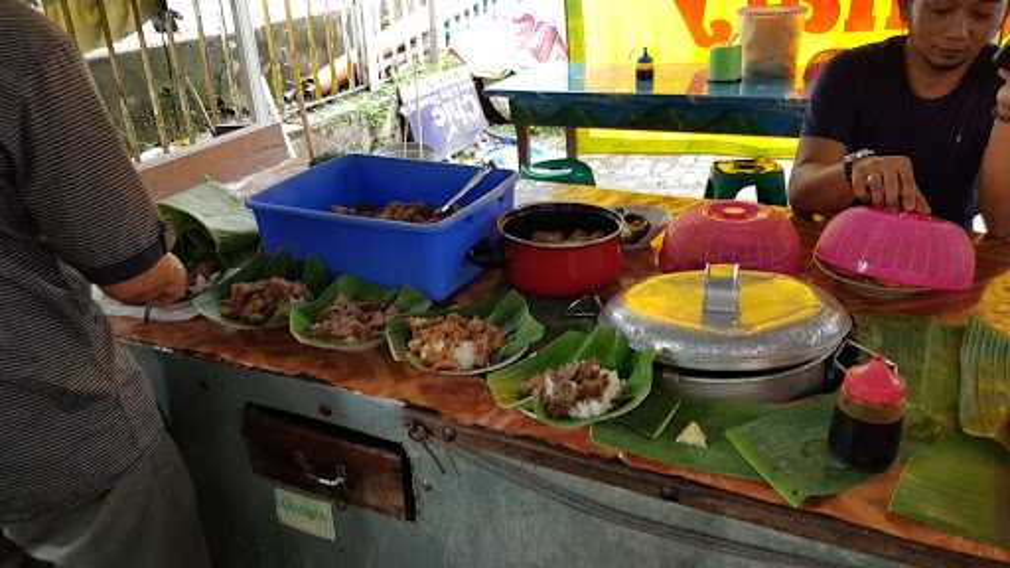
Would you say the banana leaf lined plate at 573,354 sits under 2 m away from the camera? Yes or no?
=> Yes
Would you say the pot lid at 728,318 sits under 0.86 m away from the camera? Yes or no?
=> No
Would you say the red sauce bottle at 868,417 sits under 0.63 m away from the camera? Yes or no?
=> No
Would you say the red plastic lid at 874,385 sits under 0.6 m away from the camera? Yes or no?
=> No
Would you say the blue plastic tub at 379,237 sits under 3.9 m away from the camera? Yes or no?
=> Yes
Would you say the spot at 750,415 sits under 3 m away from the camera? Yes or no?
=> Yes
